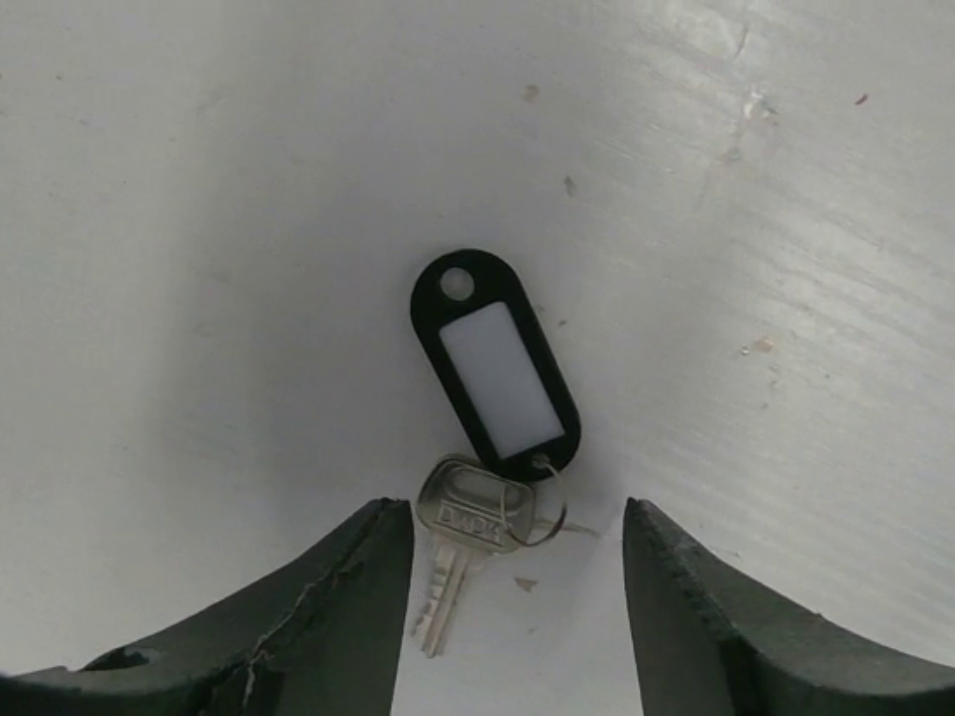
Figure out the distance from the fingertips to the silver key at (474, 503). (in centimetres) Answer in a sentence. Measured at the fingertips, my distance to the silver key at (474, 503) is 1.3 cm.
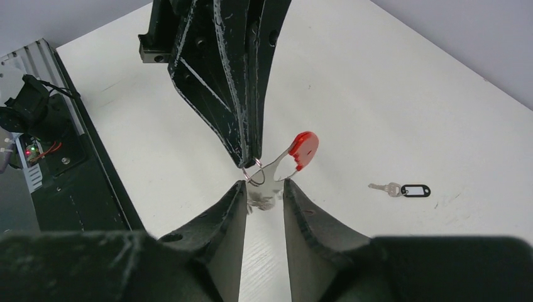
Figure out the distance from the fingertips to the silver key at (391, 188). (in centimetres) Answer in a sentence. Measured at the fingertips, my distance to the silver key at (391, 188) is 38.2 cm.
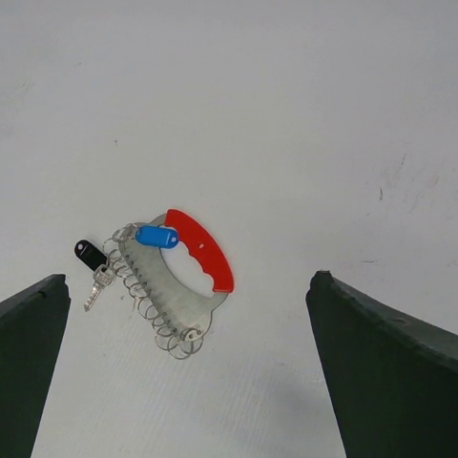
Figure out the distance from the fingertips to the silver key at (102, 276). (in centimetres) Answer in a sentence. Measured at the fingertips, my distance to the silver key at (102, 276) is 32.1 cm.
